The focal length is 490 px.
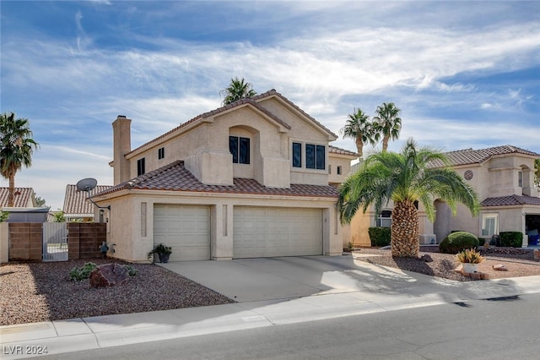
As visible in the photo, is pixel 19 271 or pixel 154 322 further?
pixel 19 271

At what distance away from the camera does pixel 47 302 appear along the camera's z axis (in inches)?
462

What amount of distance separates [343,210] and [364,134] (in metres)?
25.7

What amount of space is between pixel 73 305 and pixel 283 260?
1065 centimetres

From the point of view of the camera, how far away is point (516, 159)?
34469 millimetres

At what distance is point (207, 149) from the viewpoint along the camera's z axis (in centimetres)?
2092

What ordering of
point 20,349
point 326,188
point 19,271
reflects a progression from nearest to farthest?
point 20,349 → point 19,271 → point 326,188

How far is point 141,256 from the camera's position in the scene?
18359 millimetres

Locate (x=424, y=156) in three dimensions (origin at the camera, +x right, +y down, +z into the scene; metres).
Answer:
(6.69, -1.00, 21.20)

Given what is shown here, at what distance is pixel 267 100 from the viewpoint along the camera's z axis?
24078 millimetres

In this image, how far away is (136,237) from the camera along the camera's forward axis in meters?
18.2

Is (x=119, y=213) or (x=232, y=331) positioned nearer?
(x=232, y=331)

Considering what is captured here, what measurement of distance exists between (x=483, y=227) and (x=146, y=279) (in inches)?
1082

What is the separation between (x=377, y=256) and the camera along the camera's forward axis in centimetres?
2239

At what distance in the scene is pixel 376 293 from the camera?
1430 centimetres

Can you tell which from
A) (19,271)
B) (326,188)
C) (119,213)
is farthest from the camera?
(326,188)

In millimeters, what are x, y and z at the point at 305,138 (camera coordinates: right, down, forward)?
(1798, -2094, 24625)

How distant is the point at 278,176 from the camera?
22609 mm

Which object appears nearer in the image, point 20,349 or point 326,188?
point 20,349

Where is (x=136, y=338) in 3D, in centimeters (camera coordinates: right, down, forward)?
(-250, 295, 916)

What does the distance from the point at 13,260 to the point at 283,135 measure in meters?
12.7

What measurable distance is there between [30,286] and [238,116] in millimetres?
11275

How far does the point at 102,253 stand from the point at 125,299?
387 inches
